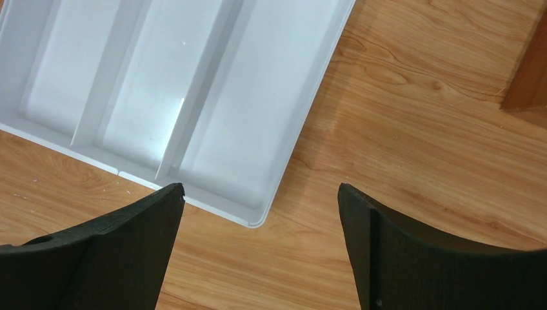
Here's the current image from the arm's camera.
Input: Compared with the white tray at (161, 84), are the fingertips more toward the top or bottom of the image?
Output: Bottom.
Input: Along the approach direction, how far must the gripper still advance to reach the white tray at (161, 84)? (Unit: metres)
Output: 0.145m.
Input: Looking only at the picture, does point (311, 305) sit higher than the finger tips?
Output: Nope.
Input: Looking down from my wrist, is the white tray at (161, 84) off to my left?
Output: Yep.
